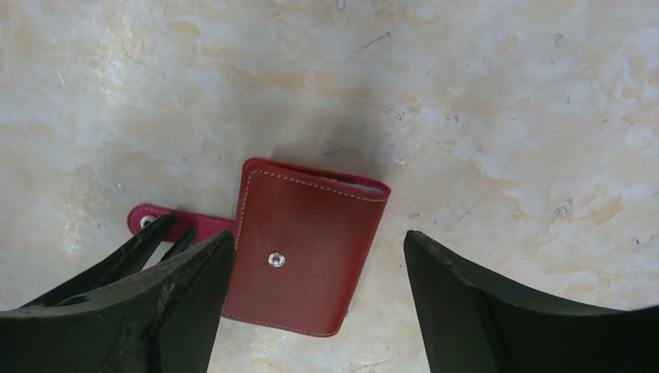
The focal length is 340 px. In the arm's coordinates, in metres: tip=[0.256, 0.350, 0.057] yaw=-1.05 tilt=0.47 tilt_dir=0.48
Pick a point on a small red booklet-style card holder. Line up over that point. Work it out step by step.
Small red booklet-style card holder: pixel (309, 210)
Where the gripper would land: (320, 215)
Offset right in the image ~ -0.005 m
Offset up in the image ~ 0.003 m
Image right, in the arm's axes = (cos(yaw), sin(yaw)) = (cos(-1.05), sin(-1.05)) = (0.498, -0.867)
Image up, in the arm's axes = (-sin(yaw), cos(yaw)) = (0.867, 0.498)
Move = offset right * image right + offset up * image up = -0.005 * (0.498, -0.867) + 0.003 * (0.867, 0.498) = (0.000, 0.006) m
Goal = tip + move = (0.256, 0.350) + (0.000, 0.006) = (0.256, 0.356) m
Length of the move = sqrt(0.000**2 + 0.006**2) = 0.006 m
Already lined up (within 0.02 m)? 0.006 < 0.02, so yes
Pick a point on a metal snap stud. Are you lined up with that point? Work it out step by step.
Metal snap stud: pixel (275, 259)
Where the gripper would land: (320, 215)
Offset right in the image ~ -0.024 m
Offset up in the image ~ -0.028 m
Image right, in the arm's axes = (cos(yaw), sin(yaw)) = (cos(-1.05), sin(-1.05)) = (0.498, -0.867)
Image up, in the arm's axes = (-sin(yaw), cos(yaw)) = (0.867, 0.498)
Move = offset right * image right + offset up * image up = -0.024 * (0.498, -0.867) + (-0.028) * (0.867, 0.498) = (-0.036, 0.007) m
Goal = tip + move = (0.256, 0.350) + (-0.036, 0.007) = (0.220, 0.357) m
Length of the move = sqrt((-0.036)**2 + 0.007**2) = 0.037 m
Lined up (within 0.02 m)? 0.037 >= 0.02, so no
